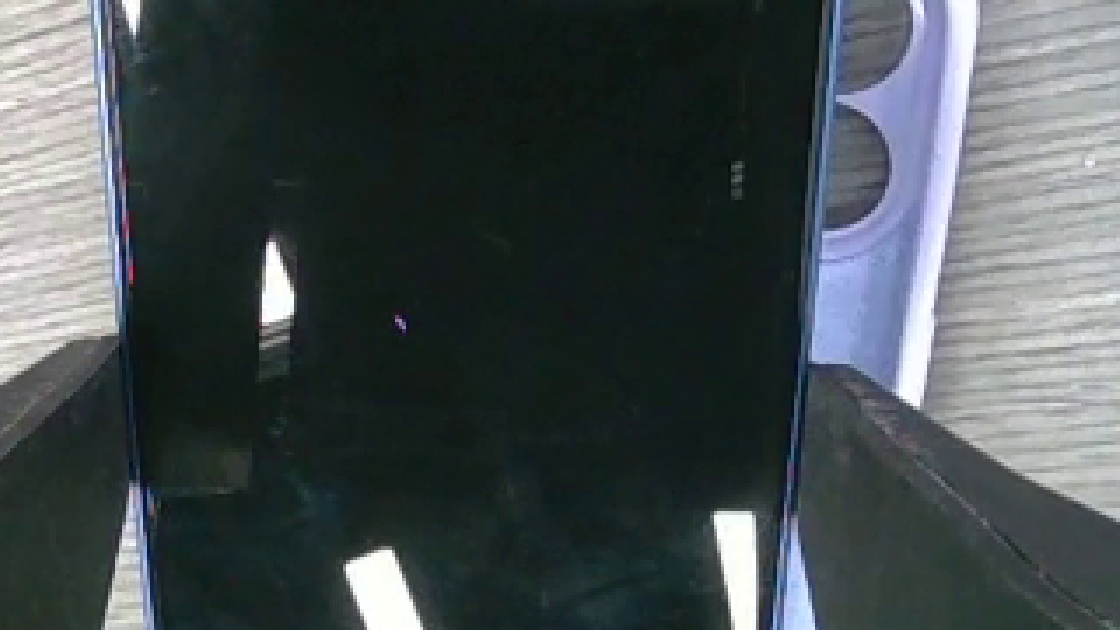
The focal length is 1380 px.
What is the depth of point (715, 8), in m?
0.129
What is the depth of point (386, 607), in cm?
15.0
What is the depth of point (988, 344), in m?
0.170
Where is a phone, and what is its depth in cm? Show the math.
Position in the image: (467, 89)
Opposite edges: (131, 396), (799, 405)
Size in pixels = √((799 - 131)² + (405 - 396)²) = 668 px
Physical size ≈ 6.9 cm
Distance from the camera = focal length × physical size / size in pixels = 1380 × 6.9 / 668 = 14.3 cm
